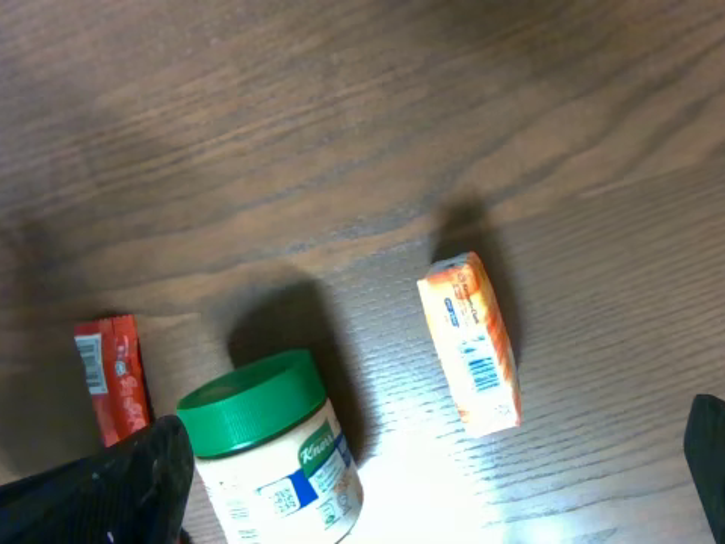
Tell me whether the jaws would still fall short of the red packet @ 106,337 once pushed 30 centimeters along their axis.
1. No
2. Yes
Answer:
1.
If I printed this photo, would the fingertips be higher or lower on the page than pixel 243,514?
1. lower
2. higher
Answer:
2.
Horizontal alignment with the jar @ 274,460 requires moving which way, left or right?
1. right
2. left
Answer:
2.
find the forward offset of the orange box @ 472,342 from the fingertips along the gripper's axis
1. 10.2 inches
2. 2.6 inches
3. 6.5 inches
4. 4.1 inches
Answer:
4.
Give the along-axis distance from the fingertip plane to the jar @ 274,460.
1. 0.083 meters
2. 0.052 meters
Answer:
1.
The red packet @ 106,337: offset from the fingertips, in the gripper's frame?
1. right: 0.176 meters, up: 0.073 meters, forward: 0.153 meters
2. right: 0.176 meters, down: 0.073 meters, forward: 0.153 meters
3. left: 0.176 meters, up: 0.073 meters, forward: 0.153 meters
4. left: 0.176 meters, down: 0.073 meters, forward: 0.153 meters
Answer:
4.
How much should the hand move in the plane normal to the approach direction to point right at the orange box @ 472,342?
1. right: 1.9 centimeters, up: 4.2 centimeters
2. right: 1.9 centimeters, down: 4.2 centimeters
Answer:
2.
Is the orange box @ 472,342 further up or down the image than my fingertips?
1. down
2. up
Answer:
2.
